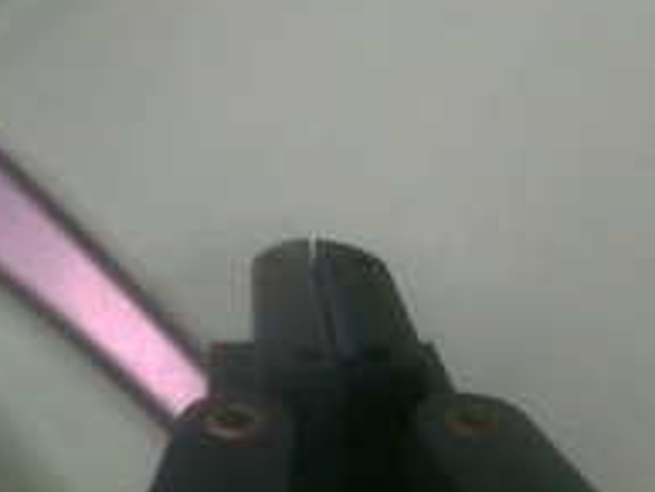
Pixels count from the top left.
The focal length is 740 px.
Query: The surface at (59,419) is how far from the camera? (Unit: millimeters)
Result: Maybe 109 mm.
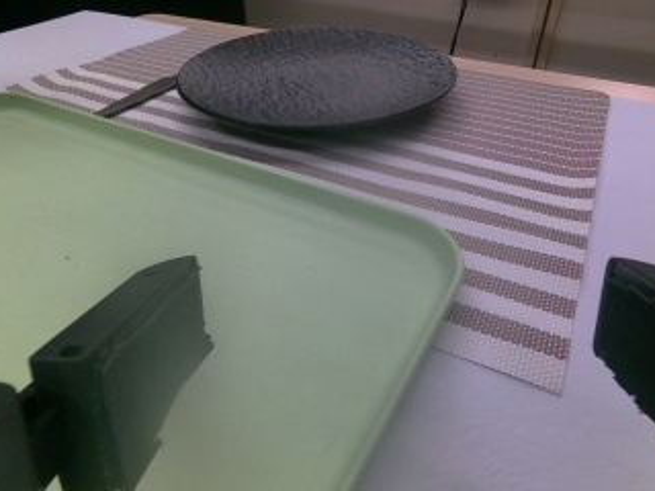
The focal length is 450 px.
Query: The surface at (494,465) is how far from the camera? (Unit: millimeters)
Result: Maybe 132 mm.
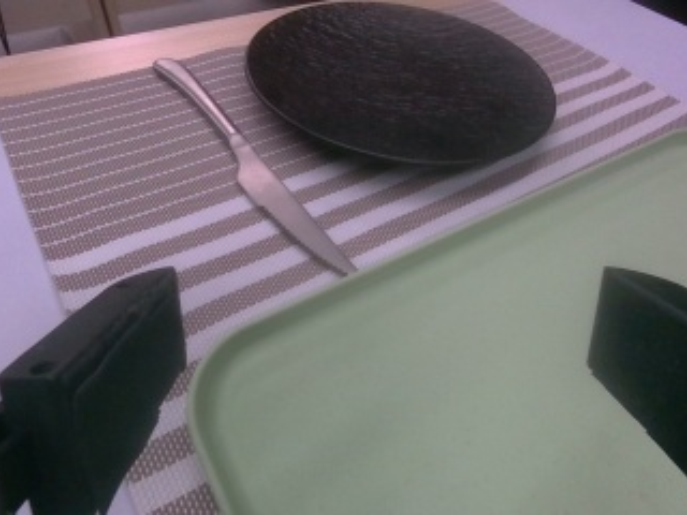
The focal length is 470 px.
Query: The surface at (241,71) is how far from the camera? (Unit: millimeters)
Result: Maybe 334 mm.
